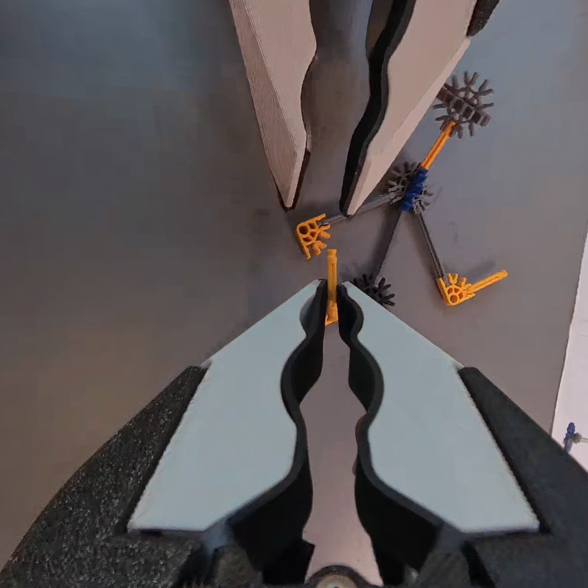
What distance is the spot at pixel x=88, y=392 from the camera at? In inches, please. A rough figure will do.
6 in
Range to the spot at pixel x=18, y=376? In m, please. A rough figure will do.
0.16 m
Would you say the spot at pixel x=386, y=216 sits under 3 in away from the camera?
nope
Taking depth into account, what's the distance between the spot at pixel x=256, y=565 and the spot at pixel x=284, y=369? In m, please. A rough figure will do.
0.04 m
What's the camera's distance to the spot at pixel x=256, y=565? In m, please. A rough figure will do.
0.07 m
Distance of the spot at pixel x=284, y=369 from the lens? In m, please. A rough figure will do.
0.10 m
